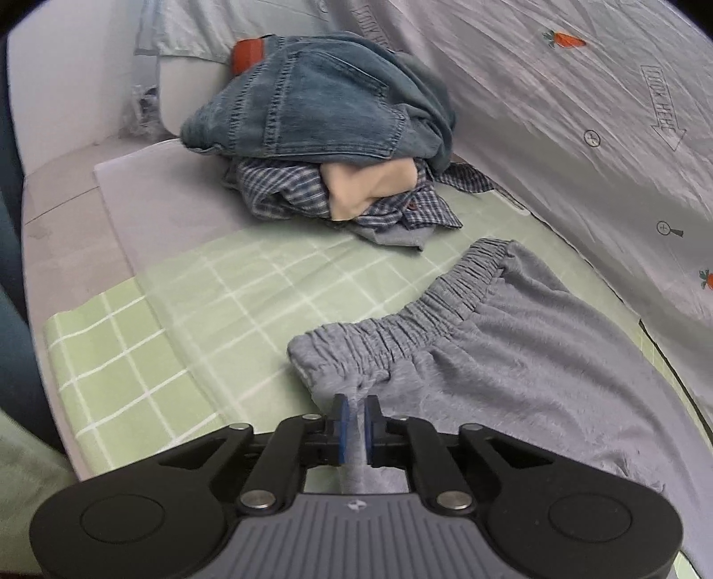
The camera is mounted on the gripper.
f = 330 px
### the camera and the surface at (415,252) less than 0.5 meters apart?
Yes

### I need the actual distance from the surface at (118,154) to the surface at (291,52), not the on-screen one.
0.265 meters

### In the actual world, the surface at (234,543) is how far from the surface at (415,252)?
0.321 meters

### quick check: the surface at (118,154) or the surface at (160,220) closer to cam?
The surface at (160,220)

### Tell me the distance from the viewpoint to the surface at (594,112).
0.335 meters

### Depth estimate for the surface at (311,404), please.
0.213 meters

